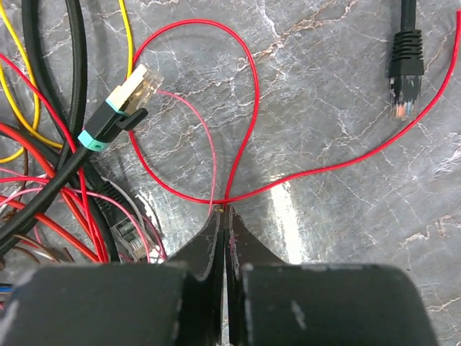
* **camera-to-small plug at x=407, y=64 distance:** 13.8 centimetres
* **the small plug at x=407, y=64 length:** 4.3 centimetres
